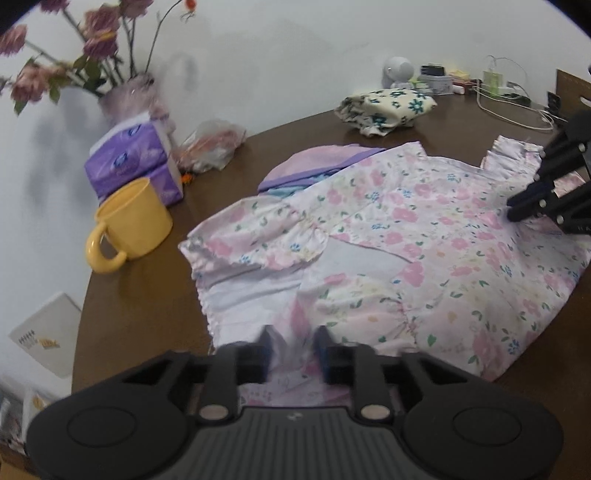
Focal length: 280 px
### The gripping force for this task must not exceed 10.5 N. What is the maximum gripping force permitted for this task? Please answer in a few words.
10.5 N

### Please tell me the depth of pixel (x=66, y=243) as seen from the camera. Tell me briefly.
Approximately 55.2 cm.

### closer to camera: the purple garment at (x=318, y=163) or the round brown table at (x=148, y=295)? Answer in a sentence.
The round brown table is closer to the camera.

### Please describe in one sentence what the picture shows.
A floral garment lies spread on a brown table in front of a black gripper, with a mug, purple packs, a vase of flowers and other folded fabrics nearby.

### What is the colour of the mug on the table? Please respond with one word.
Yellow

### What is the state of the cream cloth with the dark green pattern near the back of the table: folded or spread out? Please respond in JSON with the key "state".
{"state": "folded"}

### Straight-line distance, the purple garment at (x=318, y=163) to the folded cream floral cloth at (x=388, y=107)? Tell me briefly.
About 20.1 cm.

